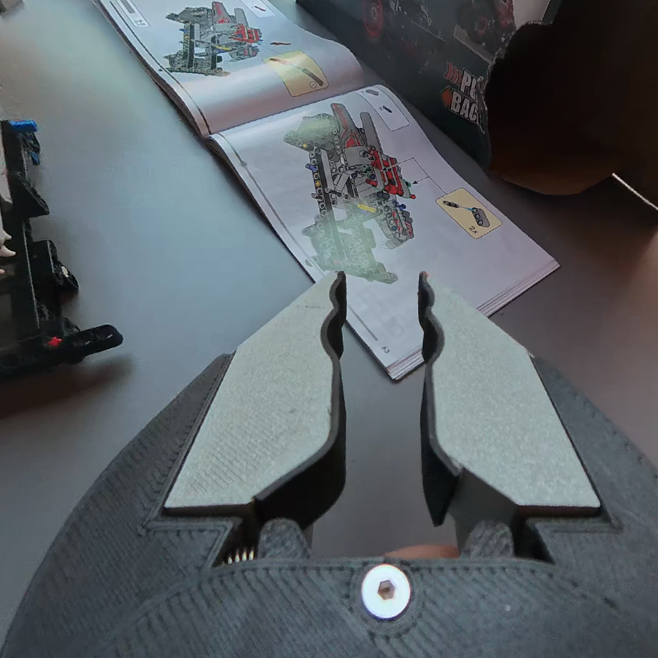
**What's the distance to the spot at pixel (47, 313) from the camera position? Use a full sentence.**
Looking through the camera, the spot at pixel (47, 313) is about 7 in away.

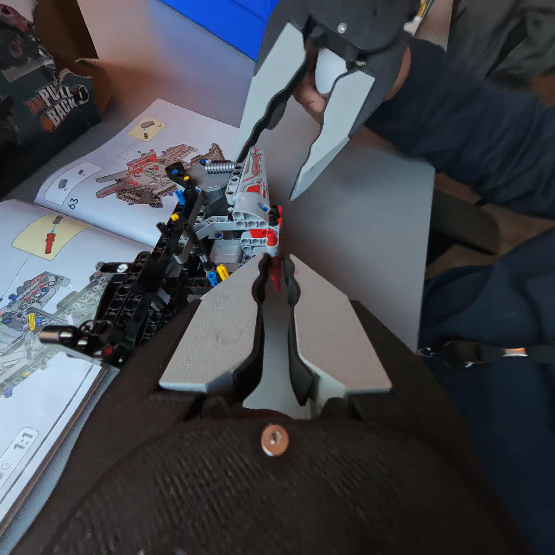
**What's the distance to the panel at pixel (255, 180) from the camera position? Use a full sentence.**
Looking through the camera, the panel at pixel (255, 180) is about 7 in away.

